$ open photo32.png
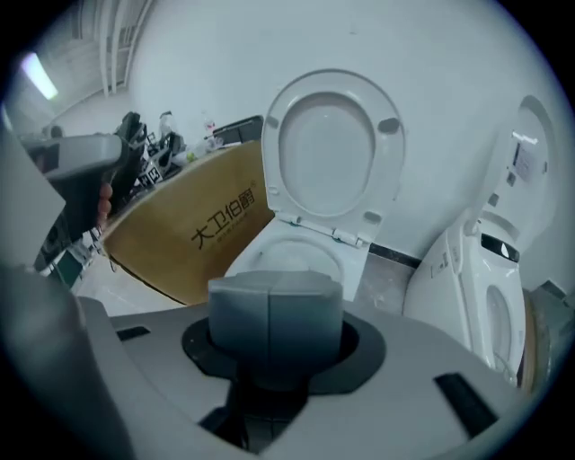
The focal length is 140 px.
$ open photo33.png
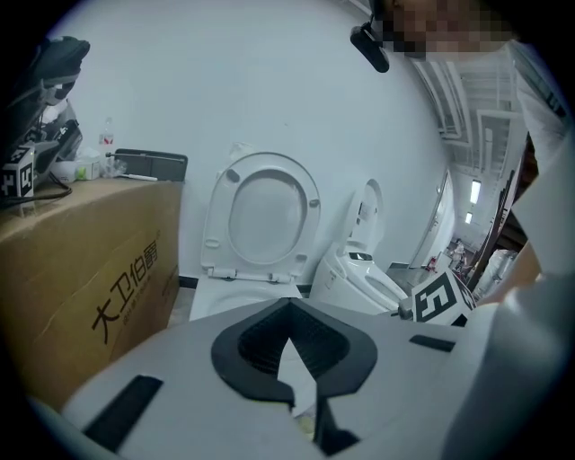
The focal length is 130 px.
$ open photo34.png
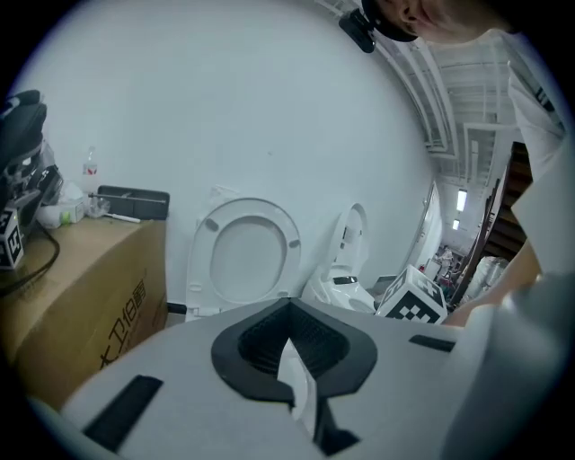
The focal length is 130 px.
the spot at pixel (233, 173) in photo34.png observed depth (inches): 22.9
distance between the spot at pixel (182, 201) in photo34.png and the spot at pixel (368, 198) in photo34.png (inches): 49.2
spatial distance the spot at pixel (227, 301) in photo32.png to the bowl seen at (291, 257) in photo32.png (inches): 18.6
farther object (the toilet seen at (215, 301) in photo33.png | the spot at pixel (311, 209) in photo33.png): spot at pixel (311, 209) in photo33.png
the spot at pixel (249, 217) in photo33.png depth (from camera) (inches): 15.6
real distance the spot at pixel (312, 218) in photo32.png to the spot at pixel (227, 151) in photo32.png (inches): 15.7
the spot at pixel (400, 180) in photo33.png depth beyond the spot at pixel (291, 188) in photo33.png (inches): 24.2
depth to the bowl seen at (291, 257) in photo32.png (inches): 20.7
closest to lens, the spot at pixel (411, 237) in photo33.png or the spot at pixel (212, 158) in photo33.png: spot at pixel (212, 158) in photo33.png
